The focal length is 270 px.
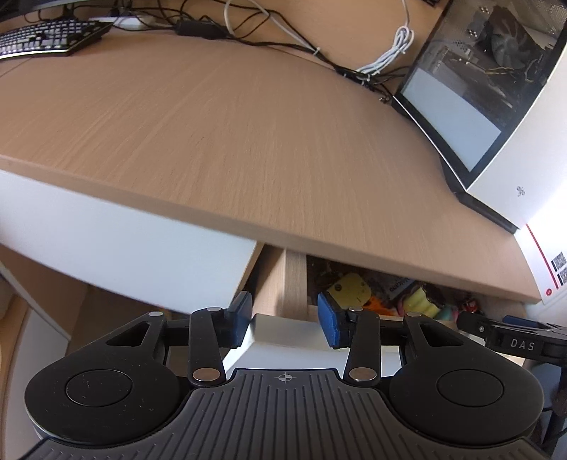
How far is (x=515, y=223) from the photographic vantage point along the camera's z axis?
34.2 cm

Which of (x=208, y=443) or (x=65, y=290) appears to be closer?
(x=208, y=443)

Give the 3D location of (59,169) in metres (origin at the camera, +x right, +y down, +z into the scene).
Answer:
(-0.151, -0.048, 0.136)

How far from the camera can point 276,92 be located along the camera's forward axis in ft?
1.040

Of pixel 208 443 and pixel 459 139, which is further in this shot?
pixel 459 139

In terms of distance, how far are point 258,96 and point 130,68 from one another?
6.76 inches

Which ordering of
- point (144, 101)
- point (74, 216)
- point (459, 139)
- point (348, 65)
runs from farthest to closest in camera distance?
1. point (348, 65)
2. point (459, 139)
3. point (144, 101)
4. point (74, 216)

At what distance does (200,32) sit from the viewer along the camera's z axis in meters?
0.431

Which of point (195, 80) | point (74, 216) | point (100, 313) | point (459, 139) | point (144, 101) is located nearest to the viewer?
point (74, 216)

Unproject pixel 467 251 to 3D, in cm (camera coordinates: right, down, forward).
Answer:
(19.3, 1.1, 23.8)

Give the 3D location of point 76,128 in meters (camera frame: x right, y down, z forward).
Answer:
(-0.166, -0.092, 0.163)

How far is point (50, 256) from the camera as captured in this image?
21.5 cm

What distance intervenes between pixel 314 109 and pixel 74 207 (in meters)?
0.291

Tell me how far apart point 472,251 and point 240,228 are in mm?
246

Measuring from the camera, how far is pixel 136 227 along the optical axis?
173 millimetres

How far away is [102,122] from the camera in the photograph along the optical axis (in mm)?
176

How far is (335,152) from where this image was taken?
0.257 metres

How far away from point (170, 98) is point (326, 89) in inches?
11.02

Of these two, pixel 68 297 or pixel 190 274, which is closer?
pixel 190 274

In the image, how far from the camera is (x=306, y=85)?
1.257 feet

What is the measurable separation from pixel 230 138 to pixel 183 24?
1.478 ft

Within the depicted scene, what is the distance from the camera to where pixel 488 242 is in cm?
28.3

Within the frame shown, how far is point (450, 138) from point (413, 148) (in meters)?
0.068
